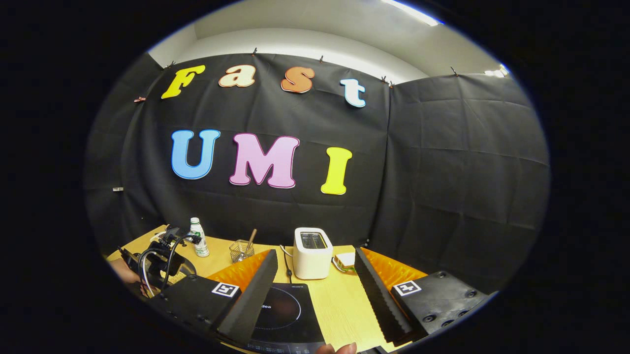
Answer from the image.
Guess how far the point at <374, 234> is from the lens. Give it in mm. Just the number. 1068
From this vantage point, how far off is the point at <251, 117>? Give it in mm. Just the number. 811
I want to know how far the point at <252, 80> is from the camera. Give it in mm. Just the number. 780
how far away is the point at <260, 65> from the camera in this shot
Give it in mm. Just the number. 762
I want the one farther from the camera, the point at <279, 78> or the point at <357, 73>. point at <357, 73>
